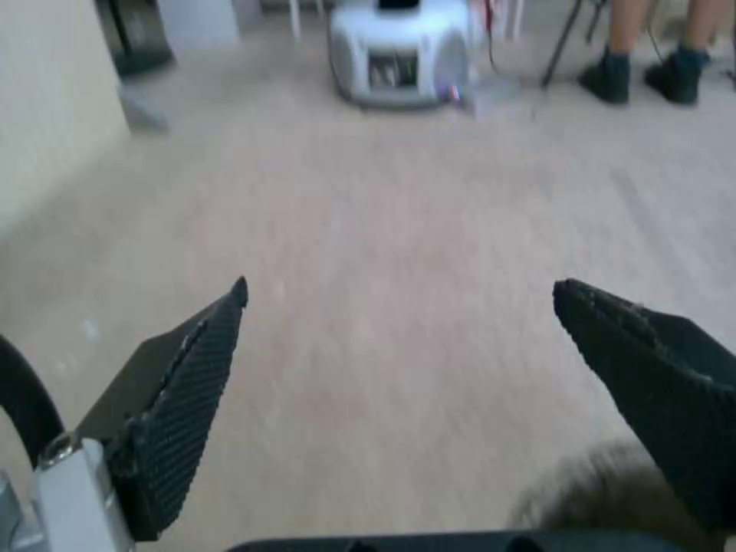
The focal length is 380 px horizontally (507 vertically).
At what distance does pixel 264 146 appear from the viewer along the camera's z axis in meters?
1.19

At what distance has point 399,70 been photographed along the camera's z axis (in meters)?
1.24

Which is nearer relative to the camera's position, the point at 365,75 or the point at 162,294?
the point at 162,294

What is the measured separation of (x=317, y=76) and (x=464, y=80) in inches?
24.22

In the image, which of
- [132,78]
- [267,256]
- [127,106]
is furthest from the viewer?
[132,78]

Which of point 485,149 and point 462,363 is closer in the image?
point 462,363

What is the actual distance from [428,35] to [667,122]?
30.26 inches

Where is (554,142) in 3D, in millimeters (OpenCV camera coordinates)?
(554, -296, 1098)

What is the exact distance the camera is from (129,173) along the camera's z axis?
1120 millimetres

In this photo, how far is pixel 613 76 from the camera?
1.25m

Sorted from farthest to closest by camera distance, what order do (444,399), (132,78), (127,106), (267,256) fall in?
(132,78) > (127,106) > (267,256) > (444,399)

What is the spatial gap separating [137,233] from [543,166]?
1.06 meters

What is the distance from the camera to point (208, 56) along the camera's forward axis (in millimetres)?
1847

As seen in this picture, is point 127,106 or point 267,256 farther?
point 127,106

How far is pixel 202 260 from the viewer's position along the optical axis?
0.84 meters

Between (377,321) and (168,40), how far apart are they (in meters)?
1.76

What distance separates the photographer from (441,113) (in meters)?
1.26

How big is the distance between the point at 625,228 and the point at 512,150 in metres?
0.35

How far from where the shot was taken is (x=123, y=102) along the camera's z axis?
114.6cm

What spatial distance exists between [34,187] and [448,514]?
107.7 cm

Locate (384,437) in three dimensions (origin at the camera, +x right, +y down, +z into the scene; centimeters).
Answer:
(2.7, 17.8, 55.6)

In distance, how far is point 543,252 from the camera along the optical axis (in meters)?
0.80

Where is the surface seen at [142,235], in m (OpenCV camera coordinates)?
(-0.546, -0.076, 0.911)
